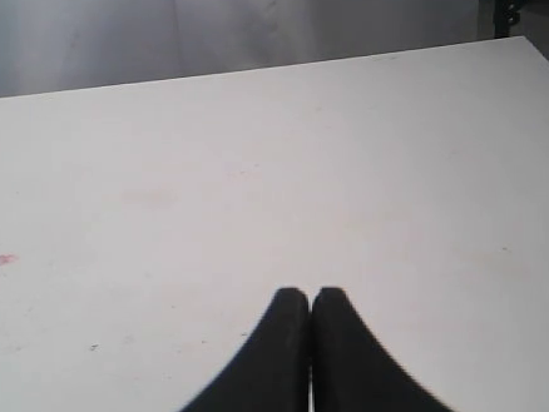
How far into the scene is the point at column 484, row 383, counting from the camera? A rough figure will do.
32 cm.
Tell me the distance from the camera to the point at column 104, row 113. A rough figure will do.
63 cm.
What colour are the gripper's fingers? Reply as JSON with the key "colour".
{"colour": "black"}
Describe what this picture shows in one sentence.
A pale, mostly empty surface with a few small marks on it stretches out beneath the dark fingers of a gripper, with a grey area beyond its far edge.
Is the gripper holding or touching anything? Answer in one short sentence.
No, the gripper does not appear to be holding anything.
What is the depth value of the bare table at pixel column 153, row 172? A rough figure will do.
53 cm.
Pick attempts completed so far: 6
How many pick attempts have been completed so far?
6 pick attempts
